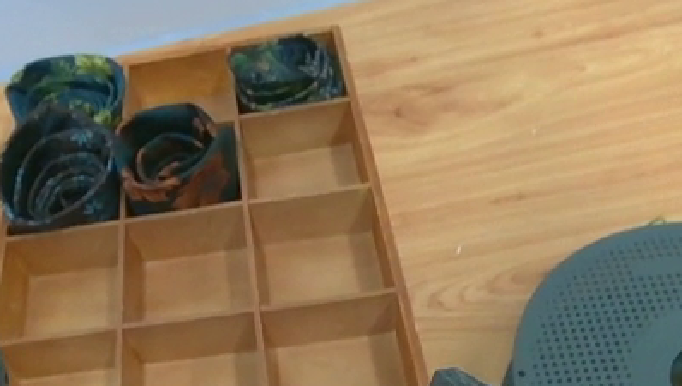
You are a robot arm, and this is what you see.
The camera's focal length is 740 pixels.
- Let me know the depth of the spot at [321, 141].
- approx. 57.6 cm
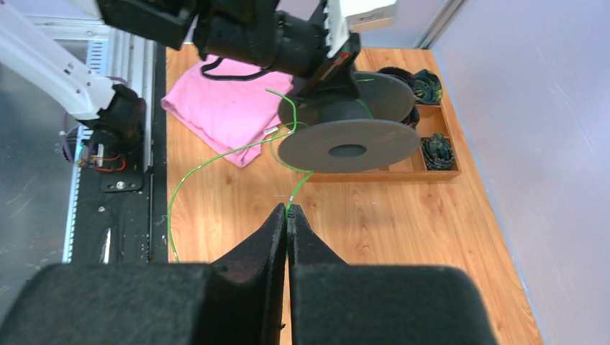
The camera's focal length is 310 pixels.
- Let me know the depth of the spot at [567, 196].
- approx. 56.2 cm
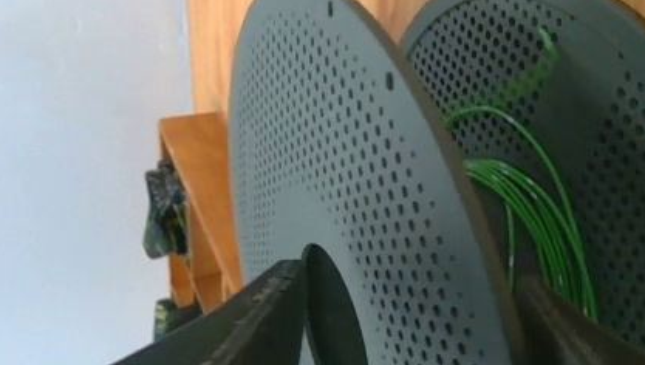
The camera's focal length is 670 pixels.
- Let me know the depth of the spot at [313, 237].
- approx. 19.2 cm
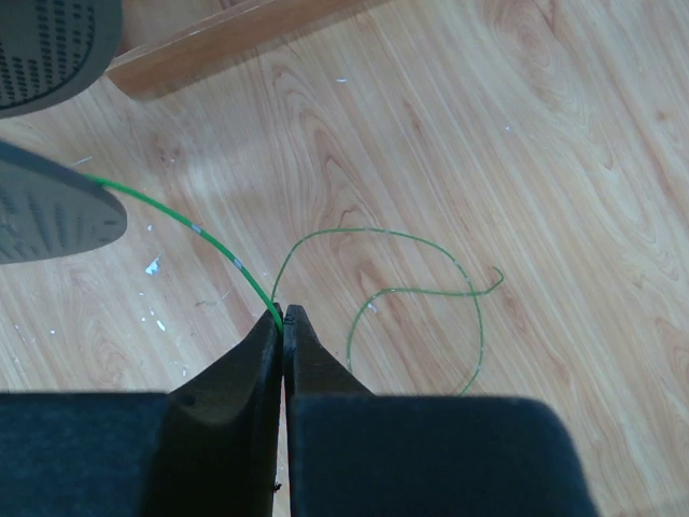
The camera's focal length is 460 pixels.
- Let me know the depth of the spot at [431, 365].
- approx. 34.1 cm
